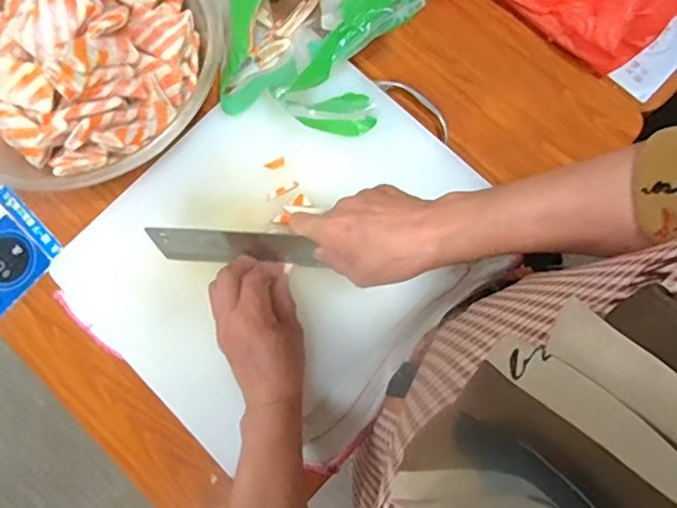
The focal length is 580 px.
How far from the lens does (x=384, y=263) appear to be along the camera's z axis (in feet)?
1.41

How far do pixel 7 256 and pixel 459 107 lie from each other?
1.601ft

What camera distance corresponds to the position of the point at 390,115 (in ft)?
1.84

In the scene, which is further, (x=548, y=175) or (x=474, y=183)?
(x=474, y=183)

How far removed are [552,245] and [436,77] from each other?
0.28m

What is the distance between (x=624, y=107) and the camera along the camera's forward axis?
0.60 metres

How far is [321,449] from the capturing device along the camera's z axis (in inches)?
20.79

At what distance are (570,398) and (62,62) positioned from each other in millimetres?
472

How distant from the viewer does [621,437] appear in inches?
7.68

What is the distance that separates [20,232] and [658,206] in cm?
56.0

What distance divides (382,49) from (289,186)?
0.611 ft

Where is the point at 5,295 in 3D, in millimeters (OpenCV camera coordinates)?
(-338, 42, 561)

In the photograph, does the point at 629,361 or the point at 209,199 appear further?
the point at 209,199

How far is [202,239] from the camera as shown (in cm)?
48.8

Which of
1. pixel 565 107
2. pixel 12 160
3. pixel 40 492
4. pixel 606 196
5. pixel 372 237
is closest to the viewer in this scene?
pixel 606 196

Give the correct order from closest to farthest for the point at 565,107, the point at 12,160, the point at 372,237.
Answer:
the point at 372,237 < the point at 12,160 < the point at 565,107

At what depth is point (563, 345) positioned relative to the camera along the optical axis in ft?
0.81

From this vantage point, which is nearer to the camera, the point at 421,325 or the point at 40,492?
the point at 421,325

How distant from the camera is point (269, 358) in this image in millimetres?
468

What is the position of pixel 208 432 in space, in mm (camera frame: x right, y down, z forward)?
(-120, 164, 523)

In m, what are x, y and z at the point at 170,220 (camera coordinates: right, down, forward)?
(-0.167, -0.033, 0.561)

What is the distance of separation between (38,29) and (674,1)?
621 mm

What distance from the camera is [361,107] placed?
1.848 ft
